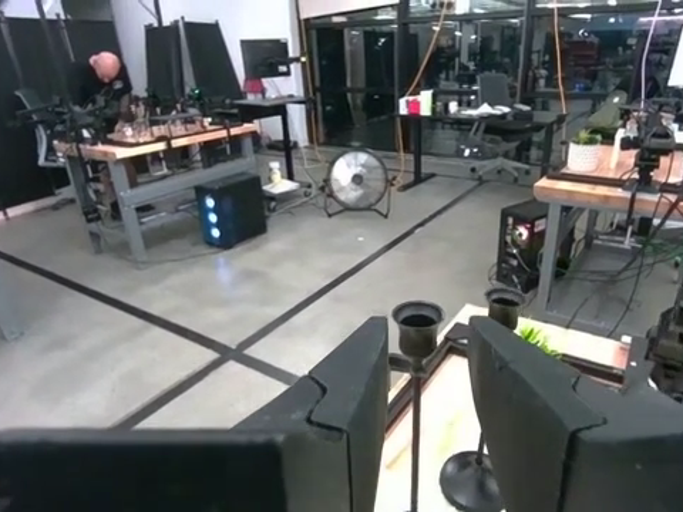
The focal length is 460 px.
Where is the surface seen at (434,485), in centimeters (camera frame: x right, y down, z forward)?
(9.6, 23.6, 46.0)

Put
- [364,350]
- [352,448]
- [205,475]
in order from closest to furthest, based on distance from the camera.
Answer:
[205,475]
[352,448]
[364,350]

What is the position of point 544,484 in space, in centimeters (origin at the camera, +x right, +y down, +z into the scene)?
(3.0, 3.3, 6.4)

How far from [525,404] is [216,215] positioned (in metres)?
2.944

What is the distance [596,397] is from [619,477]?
19mm

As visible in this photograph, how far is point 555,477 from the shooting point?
0.060 meters

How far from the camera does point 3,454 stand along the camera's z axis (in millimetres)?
38

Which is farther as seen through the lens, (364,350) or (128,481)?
(364,350)

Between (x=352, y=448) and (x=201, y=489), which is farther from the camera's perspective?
(x=352, y=448)

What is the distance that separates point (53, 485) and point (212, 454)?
0.013 metres

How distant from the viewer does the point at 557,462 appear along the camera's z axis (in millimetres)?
60

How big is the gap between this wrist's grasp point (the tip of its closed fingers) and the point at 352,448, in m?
0.052

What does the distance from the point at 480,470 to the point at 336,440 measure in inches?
17.77

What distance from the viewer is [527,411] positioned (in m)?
0.069

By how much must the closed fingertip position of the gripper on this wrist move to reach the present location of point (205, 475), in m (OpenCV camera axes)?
(-0.032, -0.004, -0.071)

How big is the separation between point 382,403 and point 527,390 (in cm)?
2.7

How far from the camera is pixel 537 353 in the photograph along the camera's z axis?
8.0 centimetres

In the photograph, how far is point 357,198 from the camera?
336.6cm

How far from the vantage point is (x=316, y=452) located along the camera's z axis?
0.044 m

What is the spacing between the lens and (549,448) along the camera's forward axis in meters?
0.062

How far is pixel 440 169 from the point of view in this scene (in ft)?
13.593

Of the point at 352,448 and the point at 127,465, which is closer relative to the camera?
the point at 127,465

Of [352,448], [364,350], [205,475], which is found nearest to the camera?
[205,475]

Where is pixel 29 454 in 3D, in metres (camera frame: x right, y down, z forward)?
(-0.024, 0.015, 0.038)
